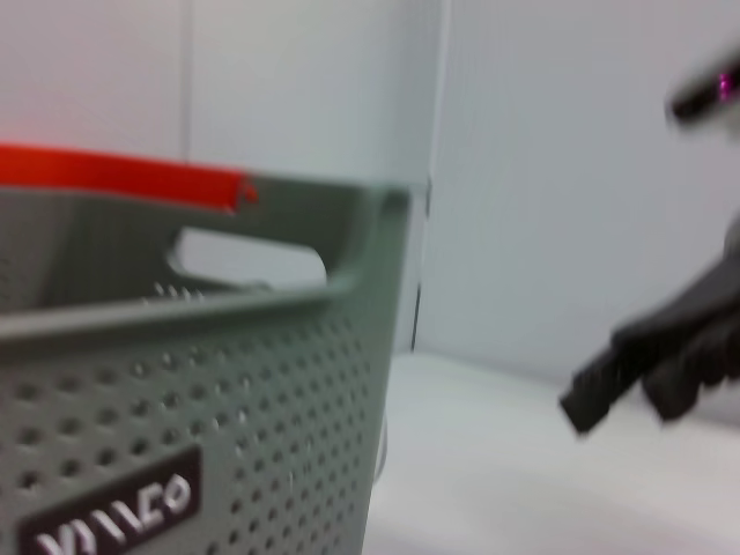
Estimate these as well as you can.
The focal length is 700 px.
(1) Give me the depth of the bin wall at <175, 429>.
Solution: The bin wall at <175, 429> is at a depth of 197mm.
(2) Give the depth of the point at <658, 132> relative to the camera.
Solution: The camera's distance to the point at <658, 132> comes out to 739mm.
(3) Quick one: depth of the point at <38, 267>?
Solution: The camera sees the point at <38, 267> at a depth of 421mm.
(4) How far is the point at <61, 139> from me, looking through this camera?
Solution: The z-distance from the camera to the point at <61, 139> is 433mm.
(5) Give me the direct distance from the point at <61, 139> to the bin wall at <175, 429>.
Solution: The distance from the point at <61, 139> to the bin wall at <175, 429> is 299mm.
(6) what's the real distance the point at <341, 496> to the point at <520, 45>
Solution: Measured point to point, the point at <341, 496> and the point at <520, 45> are 640mm apart.
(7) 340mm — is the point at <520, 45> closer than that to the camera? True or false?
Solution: false
